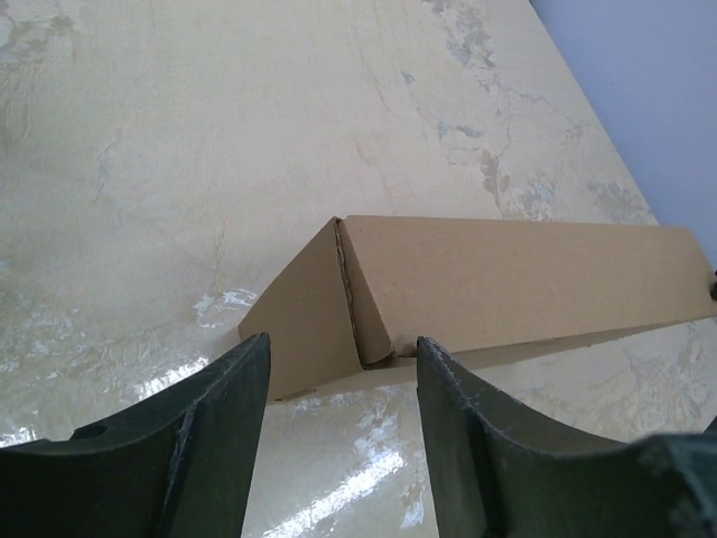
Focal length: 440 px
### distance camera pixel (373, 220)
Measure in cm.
Maybe 17.8cm.

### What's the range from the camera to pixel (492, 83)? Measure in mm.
Roughly 565mm from the viewpoint.

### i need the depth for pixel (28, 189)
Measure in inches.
That's 11.3in.

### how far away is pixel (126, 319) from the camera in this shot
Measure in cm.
28.7cm.

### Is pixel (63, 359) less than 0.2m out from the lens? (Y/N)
N.

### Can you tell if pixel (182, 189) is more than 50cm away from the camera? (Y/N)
N.

